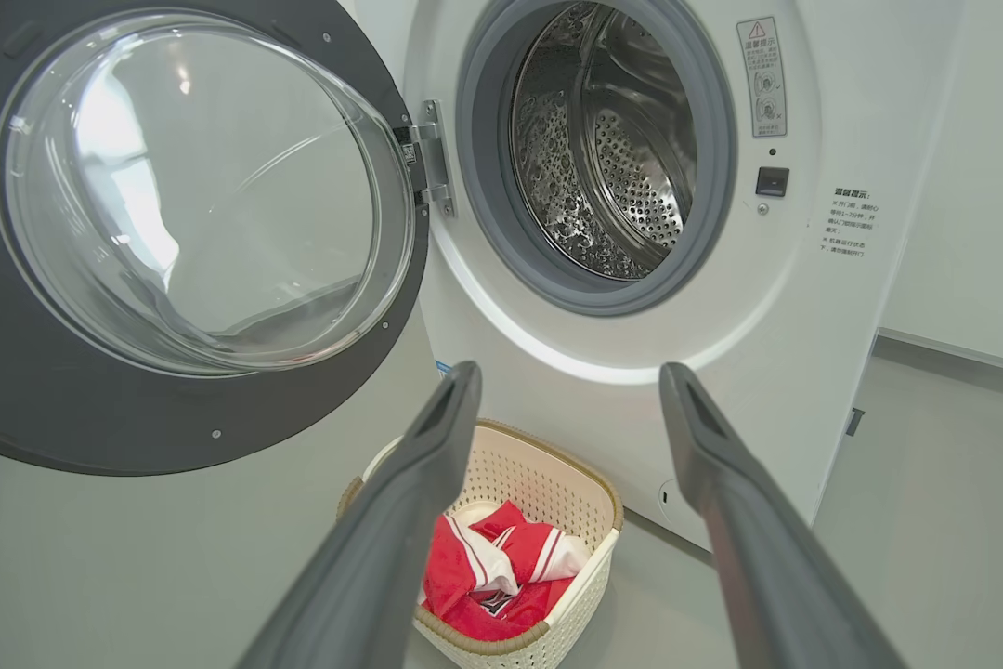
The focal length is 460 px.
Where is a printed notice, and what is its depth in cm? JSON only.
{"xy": [852, 216], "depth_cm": 30.5}
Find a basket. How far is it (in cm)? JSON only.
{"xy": [526, 472], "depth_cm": 58.4}
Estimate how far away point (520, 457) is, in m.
0.582
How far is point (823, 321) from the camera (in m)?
0.348
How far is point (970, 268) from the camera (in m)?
0.738
